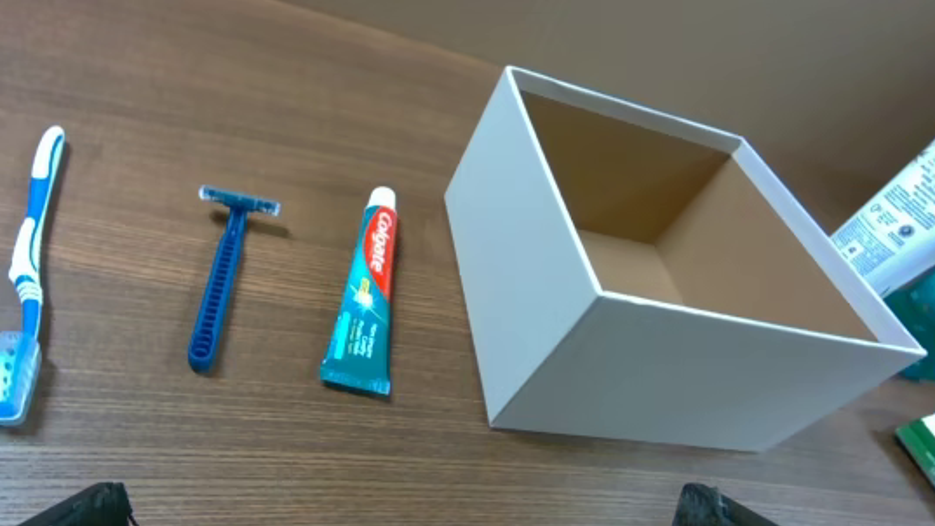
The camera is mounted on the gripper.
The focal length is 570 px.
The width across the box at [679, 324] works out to 22.1 centimetres.
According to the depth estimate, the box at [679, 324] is 23.0 centimetres from the camera.
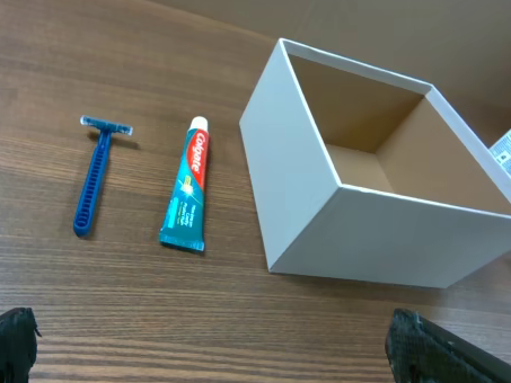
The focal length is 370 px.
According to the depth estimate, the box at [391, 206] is 23.1 centimetres from the camera.
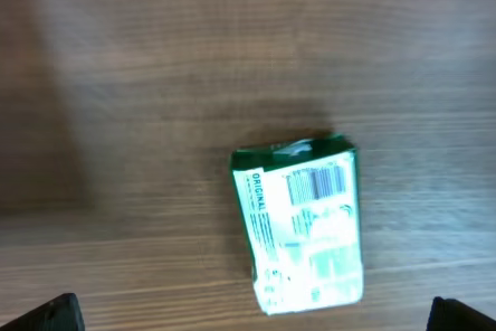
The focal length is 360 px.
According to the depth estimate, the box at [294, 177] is 15.2 centimetres from the camera.
